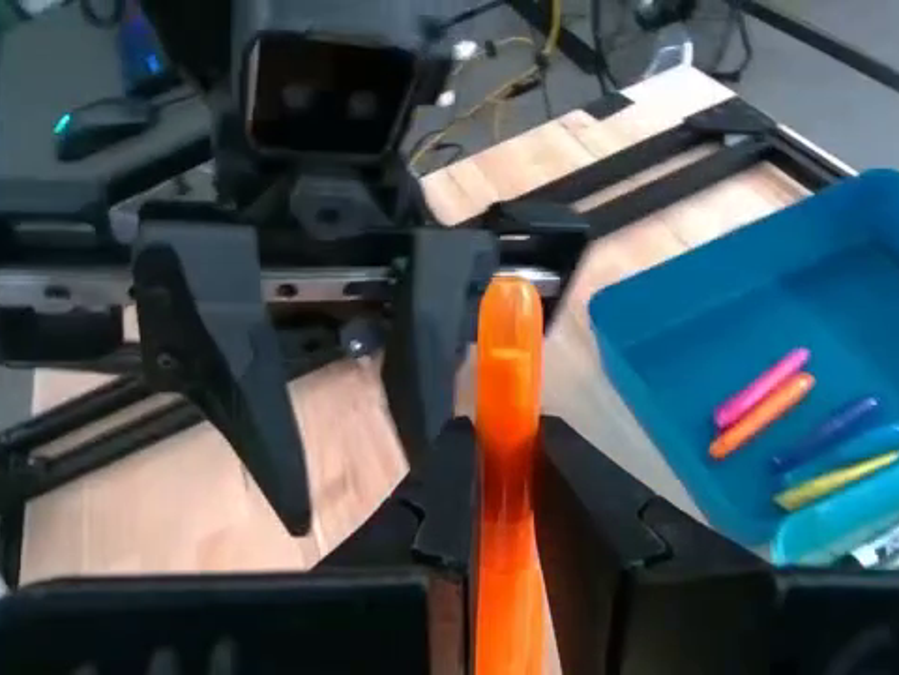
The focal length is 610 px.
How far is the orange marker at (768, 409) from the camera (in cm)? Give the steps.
Actual size ~ 9.0 cm
Edge pixels: (710, 454), (811, 376)
Size in the image = sqrt((811 - 710)**2 + (454 - 376)**2) = 128 px
Distance = focal length * actual size / size in the image = 610 * 9.0 / 128 = 42.9 cm
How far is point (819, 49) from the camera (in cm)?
203.9
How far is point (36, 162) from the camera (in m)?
0.720
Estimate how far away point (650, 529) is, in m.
0.065
